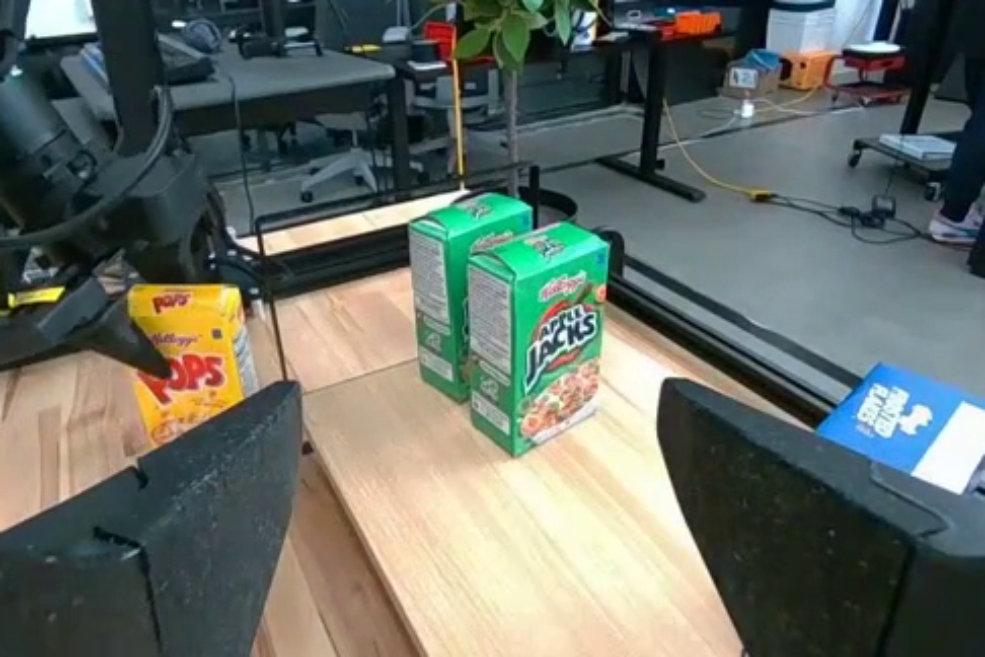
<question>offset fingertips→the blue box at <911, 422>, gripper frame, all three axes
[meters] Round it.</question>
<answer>0.15 meters right, then 0.07 meters down, then 0.10 meters forward</answer>
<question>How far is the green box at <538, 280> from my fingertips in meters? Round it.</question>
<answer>0.25 meters</answer>
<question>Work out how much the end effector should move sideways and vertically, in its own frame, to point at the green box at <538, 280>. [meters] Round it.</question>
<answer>0.05 meters right, then 0.06 meters down</answer>
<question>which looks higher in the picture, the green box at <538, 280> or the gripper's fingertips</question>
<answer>the green box at <538, 280></answer>
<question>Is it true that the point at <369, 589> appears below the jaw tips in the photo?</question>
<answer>yes</answer>
